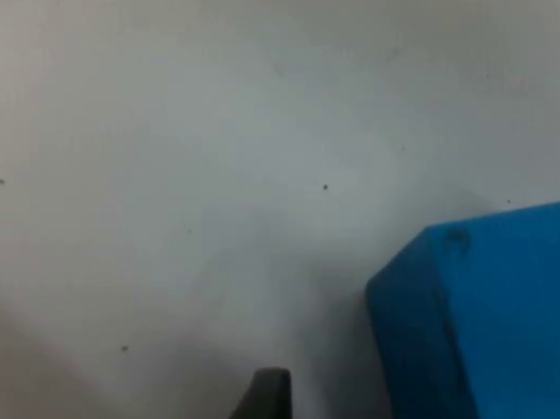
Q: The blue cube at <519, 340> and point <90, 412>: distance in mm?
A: 84 mm.
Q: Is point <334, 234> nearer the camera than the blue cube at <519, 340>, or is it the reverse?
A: The blue cube at <519, 340>.
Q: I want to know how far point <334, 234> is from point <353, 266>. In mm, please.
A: 8 mm.
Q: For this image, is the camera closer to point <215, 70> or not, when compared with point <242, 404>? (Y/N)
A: N.
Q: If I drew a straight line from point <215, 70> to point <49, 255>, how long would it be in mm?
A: 56 mm.
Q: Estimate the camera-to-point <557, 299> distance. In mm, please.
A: 92 mm.
